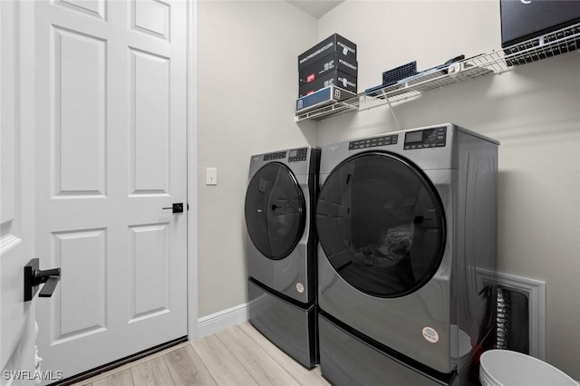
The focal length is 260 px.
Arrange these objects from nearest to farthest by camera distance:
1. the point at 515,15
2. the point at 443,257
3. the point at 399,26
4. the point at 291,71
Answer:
the point at 443,257
the point at 515,15
the point at 399,26
the point at 291,71

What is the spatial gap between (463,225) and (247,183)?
57.1 inches

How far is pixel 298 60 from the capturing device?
7.66 feet

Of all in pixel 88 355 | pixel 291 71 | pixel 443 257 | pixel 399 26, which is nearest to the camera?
pixel 443 257

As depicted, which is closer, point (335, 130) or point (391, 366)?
point (391, 366)

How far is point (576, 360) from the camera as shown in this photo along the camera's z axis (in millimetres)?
1206

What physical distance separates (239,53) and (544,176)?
2073 millimetres

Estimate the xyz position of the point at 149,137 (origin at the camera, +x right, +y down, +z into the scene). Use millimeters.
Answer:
(-872, -347, 1612)

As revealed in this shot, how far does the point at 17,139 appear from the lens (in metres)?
0.49

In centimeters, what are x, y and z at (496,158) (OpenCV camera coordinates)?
(107, -18, 135)

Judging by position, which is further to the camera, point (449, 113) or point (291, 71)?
point (291, 71)

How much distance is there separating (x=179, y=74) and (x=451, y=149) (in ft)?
5.44

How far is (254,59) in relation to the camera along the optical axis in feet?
6.88

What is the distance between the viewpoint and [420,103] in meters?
1.78

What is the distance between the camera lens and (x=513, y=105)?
139cm

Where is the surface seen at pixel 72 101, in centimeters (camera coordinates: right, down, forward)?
(-115, -48, 137)

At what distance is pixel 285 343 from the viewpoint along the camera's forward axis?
161 cm

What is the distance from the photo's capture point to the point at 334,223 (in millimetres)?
1287

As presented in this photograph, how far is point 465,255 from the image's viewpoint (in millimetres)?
1010

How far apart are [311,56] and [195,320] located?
2.22 meters

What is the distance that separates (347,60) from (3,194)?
215 cm

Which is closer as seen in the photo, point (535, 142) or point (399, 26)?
point (535, 142)

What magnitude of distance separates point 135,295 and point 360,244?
4.49 feet
